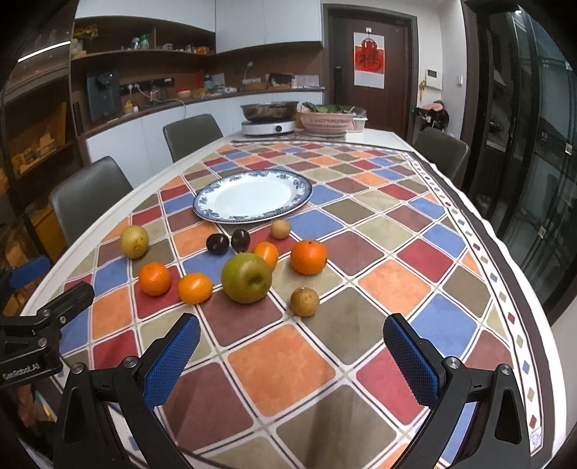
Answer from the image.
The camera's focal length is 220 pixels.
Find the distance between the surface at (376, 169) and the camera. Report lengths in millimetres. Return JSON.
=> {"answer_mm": 522}
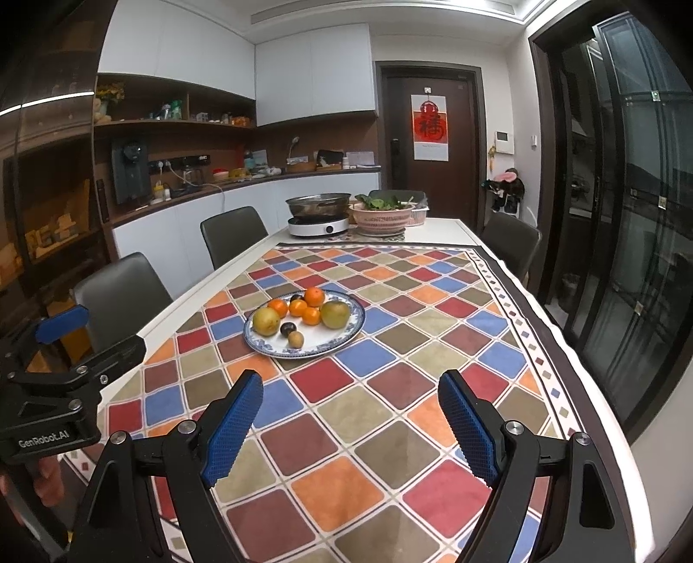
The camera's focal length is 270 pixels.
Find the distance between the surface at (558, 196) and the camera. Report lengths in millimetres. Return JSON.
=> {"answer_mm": 1396}
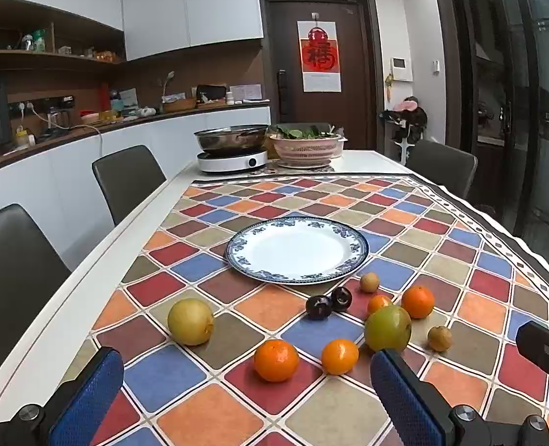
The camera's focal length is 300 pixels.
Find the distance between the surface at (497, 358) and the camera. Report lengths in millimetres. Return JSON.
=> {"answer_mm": 232}
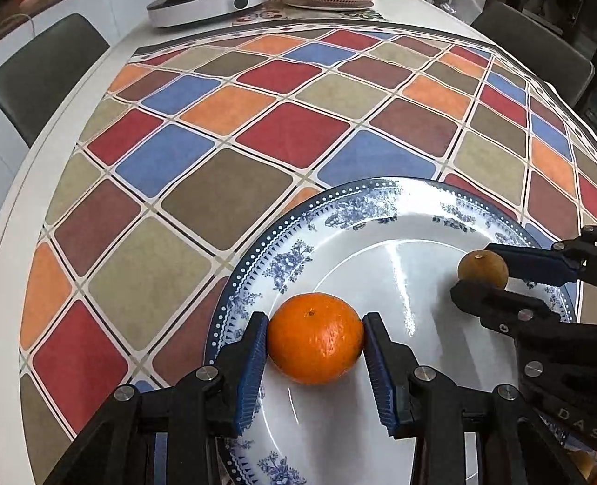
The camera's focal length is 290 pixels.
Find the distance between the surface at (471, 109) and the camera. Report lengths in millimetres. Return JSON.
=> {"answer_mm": 241}
